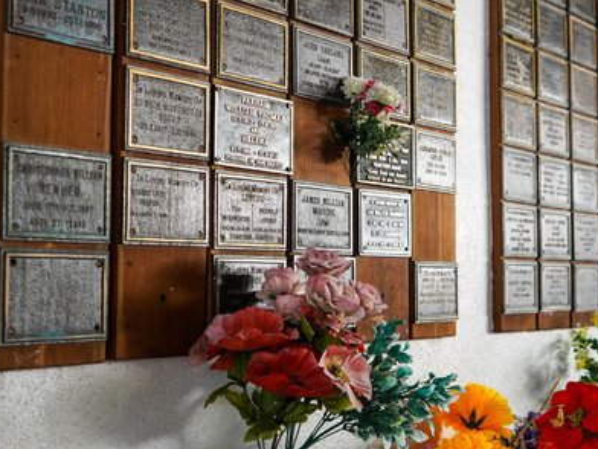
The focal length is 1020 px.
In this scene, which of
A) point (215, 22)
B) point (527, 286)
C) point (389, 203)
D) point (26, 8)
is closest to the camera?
point (26, 8)

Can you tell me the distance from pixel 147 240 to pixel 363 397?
1.35 feet

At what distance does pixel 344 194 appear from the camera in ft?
6.28

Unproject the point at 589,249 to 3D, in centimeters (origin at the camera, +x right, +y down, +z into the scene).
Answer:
(80, 7, 274)

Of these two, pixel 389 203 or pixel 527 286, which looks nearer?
pixel 389 203

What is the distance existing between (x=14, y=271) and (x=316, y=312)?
0.44 meters

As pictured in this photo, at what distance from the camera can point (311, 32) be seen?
73.3 inches

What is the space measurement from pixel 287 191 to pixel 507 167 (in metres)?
0.79

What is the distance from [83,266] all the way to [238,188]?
33cm

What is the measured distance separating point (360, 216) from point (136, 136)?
1.86ft

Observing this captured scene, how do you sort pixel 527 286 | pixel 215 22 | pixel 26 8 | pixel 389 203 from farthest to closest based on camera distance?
pixel 527 286
pixel 389 203
pixel 215 22
pixel 26 8

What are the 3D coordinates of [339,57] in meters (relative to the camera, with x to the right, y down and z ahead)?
(0.08, -0.32, 1.92)

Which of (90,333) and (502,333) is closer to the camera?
(90,333)

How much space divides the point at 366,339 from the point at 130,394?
0.38 meters

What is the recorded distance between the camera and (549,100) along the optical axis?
2593 millimetres

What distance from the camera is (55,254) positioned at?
4.67 ft

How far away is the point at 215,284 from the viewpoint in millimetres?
1639

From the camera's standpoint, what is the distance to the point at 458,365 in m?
2.20

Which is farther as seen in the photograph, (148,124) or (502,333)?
(502,333)

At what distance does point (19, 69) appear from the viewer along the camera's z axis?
1.39 m

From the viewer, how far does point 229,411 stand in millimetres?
1690

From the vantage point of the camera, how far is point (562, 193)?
8.62ft

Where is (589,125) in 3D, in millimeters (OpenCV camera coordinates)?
(809, -274, 2787)
